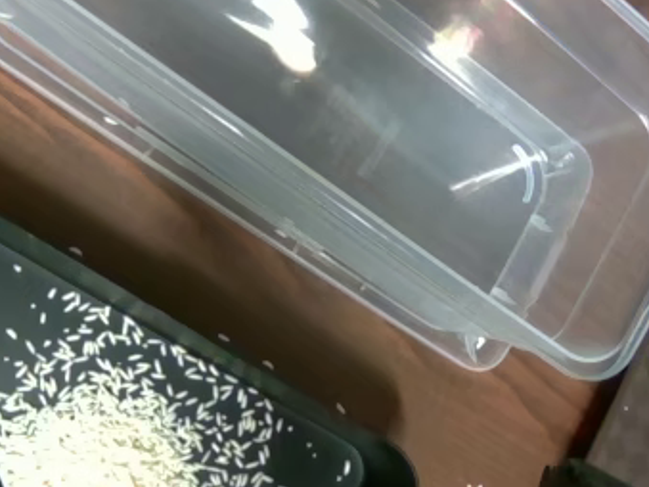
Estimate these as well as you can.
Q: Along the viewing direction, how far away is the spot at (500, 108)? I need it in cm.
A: 33.8
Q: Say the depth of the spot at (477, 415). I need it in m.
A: 0.330
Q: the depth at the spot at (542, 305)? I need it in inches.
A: 12.7
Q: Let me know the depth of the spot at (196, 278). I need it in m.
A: 0.290
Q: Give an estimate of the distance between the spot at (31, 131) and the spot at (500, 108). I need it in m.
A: 0.234
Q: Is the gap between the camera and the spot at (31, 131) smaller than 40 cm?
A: yes
